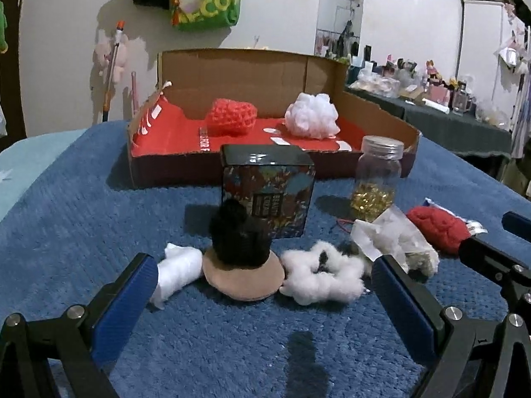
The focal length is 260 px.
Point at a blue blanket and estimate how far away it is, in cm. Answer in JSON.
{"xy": [223, 356], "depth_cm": 11.3}
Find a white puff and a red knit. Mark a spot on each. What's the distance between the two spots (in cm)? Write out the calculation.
White puff: pixel (312, 115), depth ≈ 40.9 cm
Red knit: pixel (231, 117), depth ≈ 38.6 cm
Offset in the image plane ≈ 12.9 cm
Depth offset = 40.9 − 38.6 = 2.3 cm
Total distance = √(offset in the image plane² + depth offset²) = √(12.9² + 2.3²) = 13.1 cm
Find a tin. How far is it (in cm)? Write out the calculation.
Position in the image: (268, 193)
Opposite edges: (222, 191), (312, 191)
Span in pixels = 312 − 222 = 90 px
Real span ≈ 6.7 cm
Distance = focal length × real span ÷ span in pixels = 260 × 6.7 ÷ 90 = 19.4 cm
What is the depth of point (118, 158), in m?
0.312
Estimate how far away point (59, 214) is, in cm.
19.5
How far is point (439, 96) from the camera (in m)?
1.291
